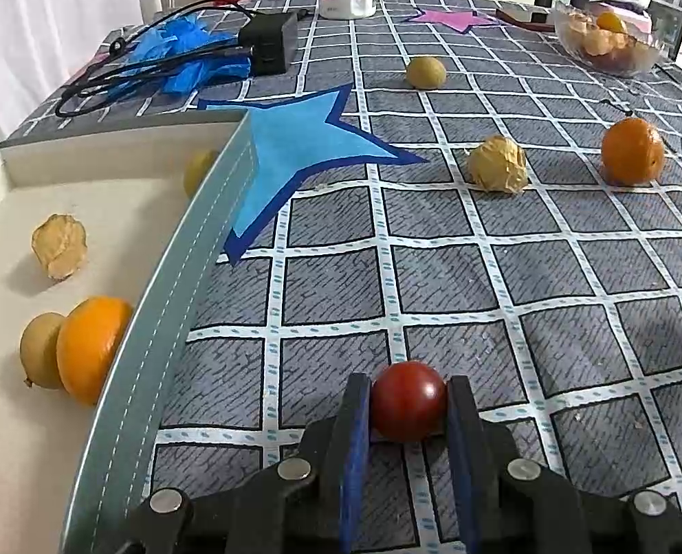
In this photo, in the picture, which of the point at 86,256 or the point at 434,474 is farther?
the point at 86,256

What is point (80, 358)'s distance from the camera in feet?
0.346

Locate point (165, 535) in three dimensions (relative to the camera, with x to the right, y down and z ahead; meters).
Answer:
(-0.033, 0.045, 0.060)

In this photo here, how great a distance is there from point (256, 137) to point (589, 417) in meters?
0.218

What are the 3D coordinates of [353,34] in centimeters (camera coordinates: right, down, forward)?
(0.5, -24.4, 37.7)

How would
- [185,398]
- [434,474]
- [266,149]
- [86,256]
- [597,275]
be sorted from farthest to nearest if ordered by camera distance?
[266,149] → [86,256] → [597,275] → [185,398] → [434,474]

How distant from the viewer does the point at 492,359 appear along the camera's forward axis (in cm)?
13.2

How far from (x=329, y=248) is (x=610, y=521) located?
13.9 centimetres

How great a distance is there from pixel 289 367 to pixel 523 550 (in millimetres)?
94

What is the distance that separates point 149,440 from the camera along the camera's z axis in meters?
0.115

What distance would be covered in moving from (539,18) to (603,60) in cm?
17.4

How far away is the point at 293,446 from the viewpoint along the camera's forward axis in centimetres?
11.8

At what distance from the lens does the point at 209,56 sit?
0.938ft

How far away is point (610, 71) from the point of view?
1.043 ft

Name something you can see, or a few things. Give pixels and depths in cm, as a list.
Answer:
- tray (141, 366): 11.3 cm
- cherry tomato (410, 400): 10.7 cm

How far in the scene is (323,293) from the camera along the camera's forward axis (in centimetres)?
15.6

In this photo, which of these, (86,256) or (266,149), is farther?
(266,149)

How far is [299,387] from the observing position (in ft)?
0.430
